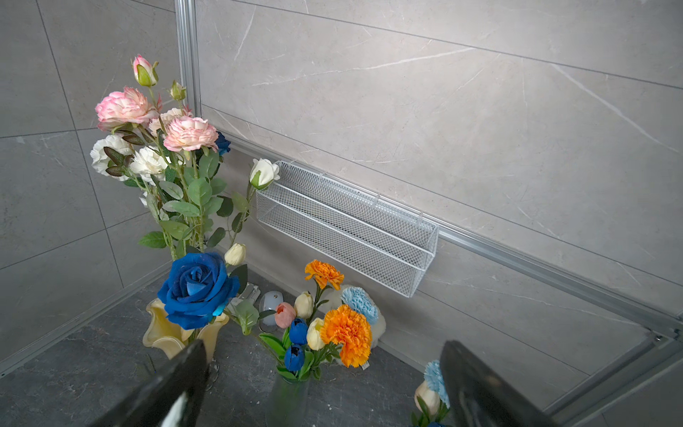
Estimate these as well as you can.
Q1. The large blue rose at pixel <197, 286> on the left side of the tool?
A: Yes
B: No
A1. A

Q2. What's the approach-axis offset to the large blue rose at pixel <197, 286> from the fingertips?
A: 21 cm
B: 39 cm
C: 11 cm
A2. C

